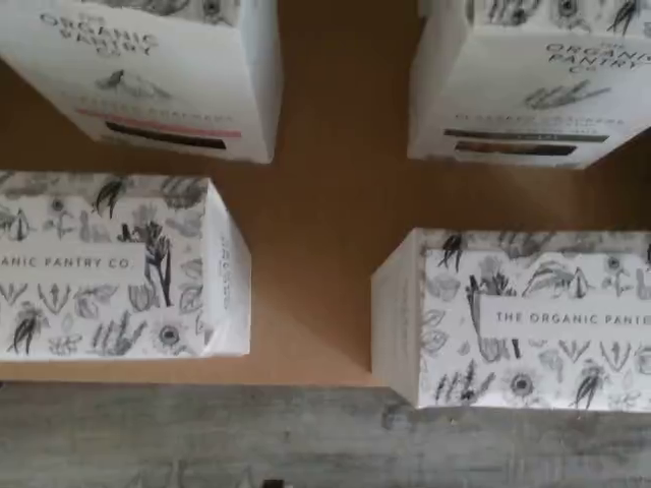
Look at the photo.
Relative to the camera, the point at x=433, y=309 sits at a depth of 21 cm.
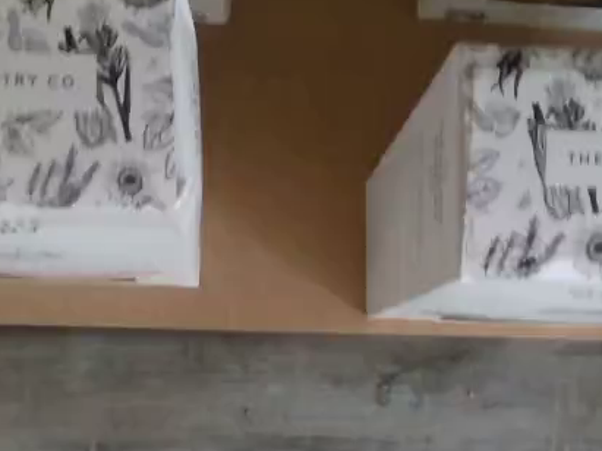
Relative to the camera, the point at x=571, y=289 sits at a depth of 25 cm.
